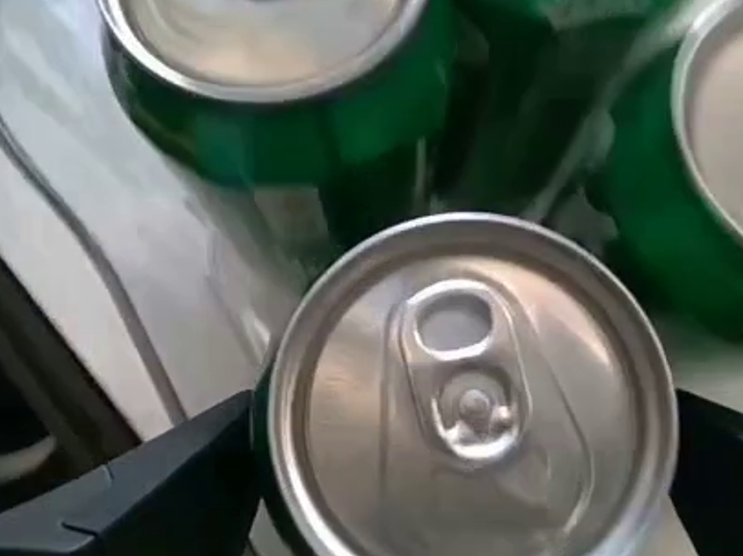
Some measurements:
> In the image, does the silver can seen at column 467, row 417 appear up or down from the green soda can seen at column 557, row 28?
down
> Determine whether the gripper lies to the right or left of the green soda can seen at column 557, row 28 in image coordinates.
left
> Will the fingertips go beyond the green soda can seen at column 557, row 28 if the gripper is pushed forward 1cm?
No
